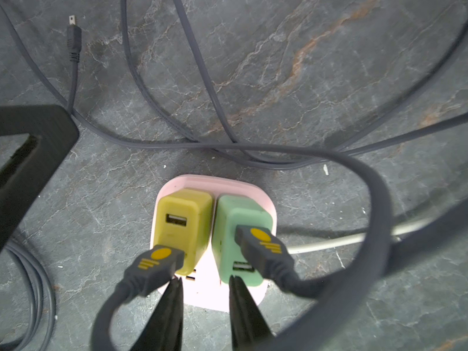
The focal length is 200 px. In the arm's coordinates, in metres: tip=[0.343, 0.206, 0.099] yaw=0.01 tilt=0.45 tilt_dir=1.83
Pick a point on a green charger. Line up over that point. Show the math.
Green charger: at (228, 243)
Going straight down, the gripper lands at: (211, 264)
Error right in the picture: about 0.009 m
Error up in the picture: about 0.016 m
Picture right, in the arm's axes = (cos(yaw), sin(yaw)) = (cos(0.01), sin(0.01)) = (1.000, 0.010)
Picture up, in the arm's axes = (-sin(yaw), cos(yaw)) = (-0.010, 1.000)
Move = error right * picture right + error up * picture up = 0.009 * (1.000, 0.010) + 0.016 * (-0.010, 1.000) = (0.009, 0.016) m
Target = tip + move = (0.343, 0.206) + (0.009, 0.016) = (0.352, 0.222) m
Distance to move = sqrt(0.009^2 + 0.016^2) = 0.018 m
Lined up before moving (within 0.02 m)? 0.018 < 0.02, so yes
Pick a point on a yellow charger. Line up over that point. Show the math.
Yellow charger: at (183, 219)
Going straight down, the gripper lands at: (211, 264)
Error right in the picture: about -0.016 m
Error up in the picture: about 0.026 m
Picture right, in the arm's axes = (cos(yaw), sin(yaw)) = (cos(0.01), sin(0.01)) = (1.000, 0.010)
Picture up, in the arm's axes = (-sin(yaw), cos(yaw)) = (-0.010, 1.000)
Move = error right * picture right + error up * picture up = -0.016 * (1.000, 0.010) + 0.026 * (-0.010, 1.000) = (-0.016, 0.026) m
Target = tip + move = (0.343, 0.206) + (-0.016, 0.026) = (0.327, 0.232) m
Distance to move = sqrt((-0.016)^2 + 0.026^2) = 0.031 m
Lined up before moving (within 0.02 m)? 0.031 >= 0.02, so no
